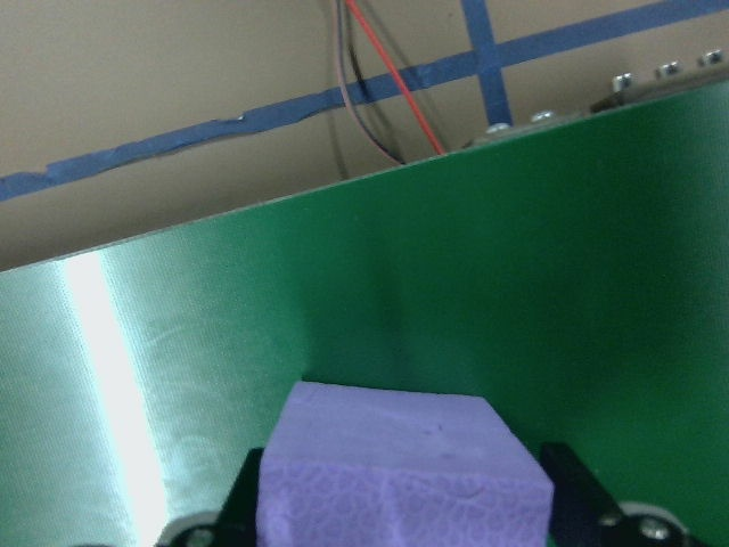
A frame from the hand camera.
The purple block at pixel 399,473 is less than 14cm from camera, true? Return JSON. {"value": true}
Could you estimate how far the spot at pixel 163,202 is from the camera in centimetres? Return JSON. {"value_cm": 23.2}
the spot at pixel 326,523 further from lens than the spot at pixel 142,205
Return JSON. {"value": false}
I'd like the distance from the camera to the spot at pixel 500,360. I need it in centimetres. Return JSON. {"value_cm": 15.3}
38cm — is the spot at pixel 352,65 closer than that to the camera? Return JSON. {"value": true}
